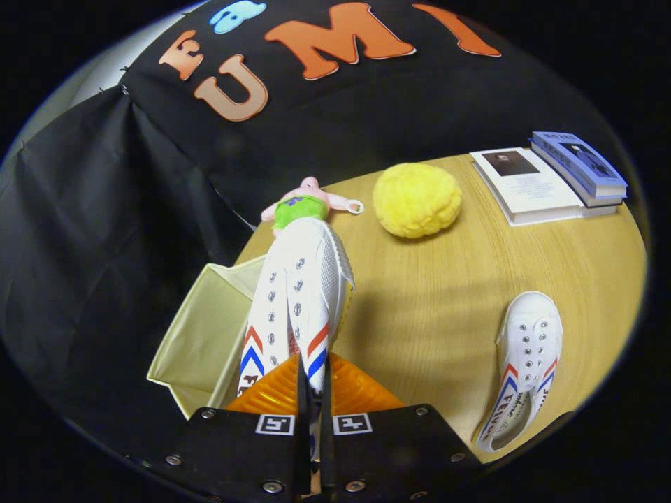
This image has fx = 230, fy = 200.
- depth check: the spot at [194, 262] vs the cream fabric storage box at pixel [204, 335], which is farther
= spot at [194, 262]
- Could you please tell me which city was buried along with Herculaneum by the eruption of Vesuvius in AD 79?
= Pompeii
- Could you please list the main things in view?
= There are white shoes, a fluffy yellow ball, a pink and green plush toy, some books, a cream box and a gripper on or around a wooden table.
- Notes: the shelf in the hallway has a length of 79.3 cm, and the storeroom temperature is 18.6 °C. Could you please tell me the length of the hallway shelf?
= The hallway shelf is 79.3 cm long.
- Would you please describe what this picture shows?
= A wide-angle view shows a gripper over a wooden table with shoes, a plush toy, a fluffy ball and books, in front of a black cloth with colourful letters on it.
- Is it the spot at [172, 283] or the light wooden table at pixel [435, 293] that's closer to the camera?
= light wooden table at pixel [435, 293]
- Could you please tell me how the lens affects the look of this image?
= The image has a strong fisheye look, with curved edges and dark corners.
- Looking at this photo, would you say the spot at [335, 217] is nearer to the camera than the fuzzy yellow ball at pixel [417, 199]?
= No
